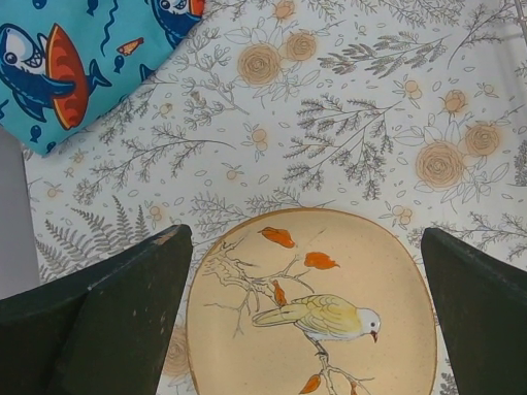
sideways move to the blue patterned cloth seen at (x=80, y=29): Left by 19 centimeters.
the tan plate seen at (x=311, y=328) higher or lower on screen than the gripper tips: Lower.
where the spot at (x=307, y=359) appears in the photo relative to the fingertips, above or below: Below.
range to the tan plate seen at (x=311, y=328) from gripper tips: 21 centimeters.
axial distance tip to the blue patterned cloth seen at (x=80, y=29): 23 centimeters.
